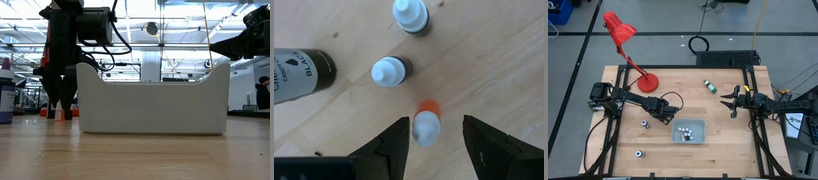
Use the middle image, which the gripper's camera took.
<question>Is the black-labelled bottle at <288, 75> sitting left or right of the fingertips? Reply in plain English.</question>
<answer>Horizontally, the black-labelled bottle at <288, 75> is offset from the gripper to the left.</answer>
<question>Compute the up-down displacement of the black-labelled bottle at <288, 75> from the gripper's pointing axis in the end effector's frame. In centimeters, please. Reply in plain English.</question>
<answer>According to the wrist camera, the black-labelled bottle at <288, 75> sits relative to the claw's center line at 3.3 centimeters up.</answer>
